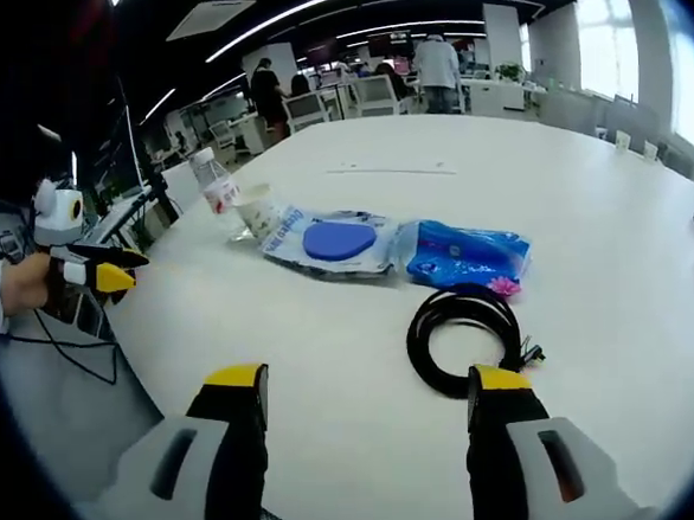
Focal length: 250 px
Looking at the blue pouch near [468, 255] and the surface at [359, 175], the one further back is the surface at [359, 175].
Looking at the surface at [425, 109] and the surface at [365, 257], the one further back is the surface at [425, 109].
Looking at the surface at [217, 115] and the surface at [232, 354], the one further back is the surface at [217, 115].
From the surface at [425, 109] to the blue pouch near [468, 255] it is two hundred ninety-one centimetres.
A straight line from the surface at [359, 175] to the surface at [496, 254] would be thirty-five centimetres long.
Going straight from the surface at [271, 379] to the surface at [232, 354] covers seven centimetres.
distance from the surface at [217, 115] to the surface at [365, 257] is roughly six hundred twenty-three centimetres
The camera is separated from the surface at [496, 254] by twenty-four centimetres.
